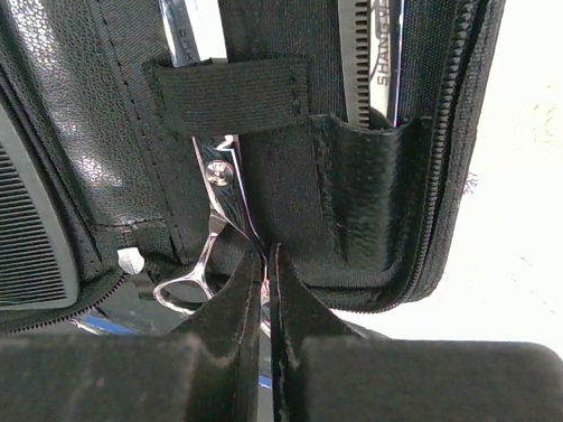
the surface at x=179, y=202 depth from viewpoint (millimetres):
139
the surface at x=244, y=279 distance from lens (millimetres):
114
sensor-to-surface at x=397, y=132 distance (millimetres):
103
